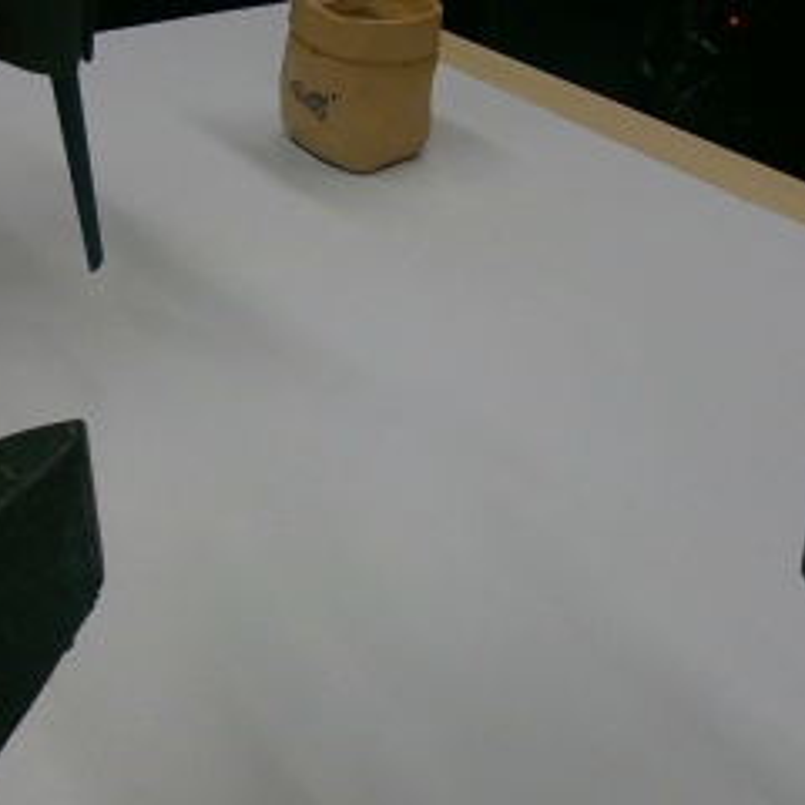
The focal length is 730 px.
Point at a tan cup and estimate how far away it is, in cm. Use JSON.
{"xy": [360, 45], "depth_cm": 33.6}
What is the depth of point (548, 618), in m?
0.201
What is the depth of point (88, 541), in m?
0.083
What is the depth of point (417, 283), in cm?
31.4
